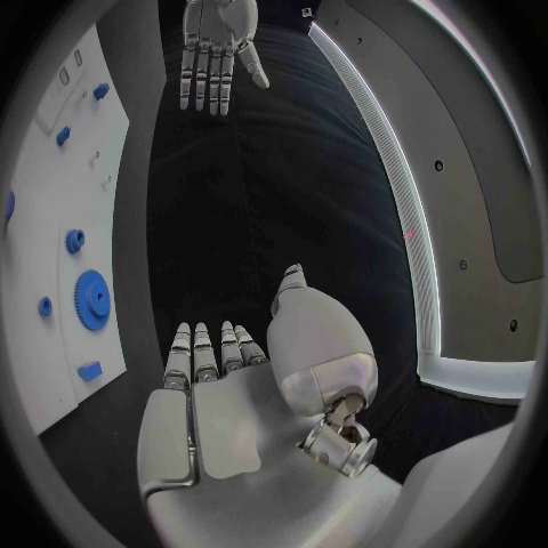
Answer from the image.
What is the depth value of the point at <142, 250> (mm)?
roughly 274 millimeters
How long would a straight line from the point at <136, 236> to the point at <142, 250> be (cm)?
roughly 3 centimeters
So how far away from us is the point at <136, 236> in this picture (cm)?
roughly 25 centimeters
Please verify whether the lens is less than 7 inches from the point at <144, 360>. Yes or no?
no
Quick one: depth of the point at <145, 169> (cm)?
roughly 28 centimeters
